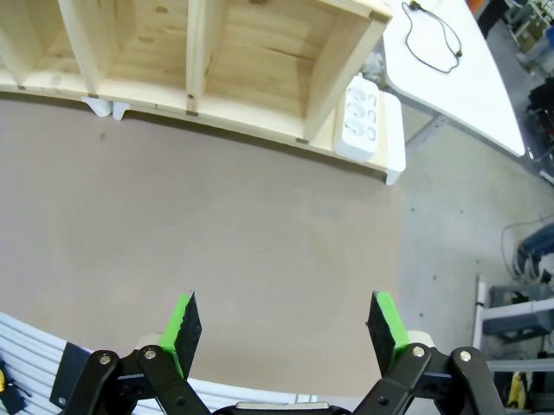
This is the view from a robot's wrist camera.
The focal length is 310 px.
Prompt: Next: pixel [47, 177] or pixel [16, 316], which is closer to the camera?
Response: pixel [16, 316]

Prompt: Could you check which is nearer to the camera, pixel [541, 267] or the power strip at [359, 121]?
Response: power strip at [359, 121]

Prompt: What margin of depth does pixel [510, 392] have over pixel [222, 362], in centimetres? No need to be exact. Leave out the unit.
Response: 80

